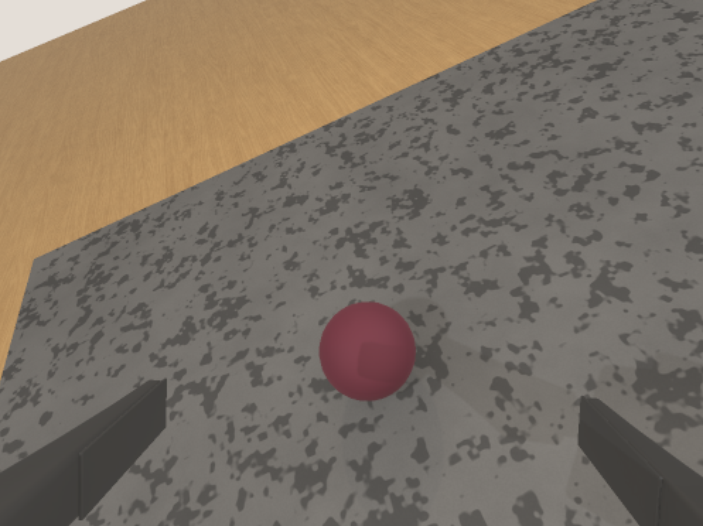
My fingers need to get to point (700,468). Left or right, up or down, forward or back, by how much each in cm?
Answer:
Reaching point (700,468) means the fingers travel 11.3 centimetres right, 4.0 centimetres down and 4.4 centimetres forward.
Point (478,277) — left of the gripper or not? (Y/N)
Answer:
N
Tell me how much farther the gripper must advance to line up with the ball located at (367,351). [cm]
Answer:
Only counting the approach direction, the ball located at (367,351) is forward of the fingertip plane by 7.5 centimetres.
Does point (607,352) appear on the right-hand side relative to the gripper? (Y/N)
Answer:
Y
which way in the cam pic up or down so the jaws face point (478,277)
Answer:
In the camera picture, the jaws need to travel toward point (478,277) by going up.
remaining fingertip advance to point (478,277) in cm?
Answer:
Along the gripper's pointing direction, point (478,277) lies ahead of the fingertips by 13.7 centimetres.
By how much should the gripper move forward to bring its tips level with point (607,352) in cm?
Answer:
The approach-axis offset between the TCP and point (607,352) is 8.6 centimetres.
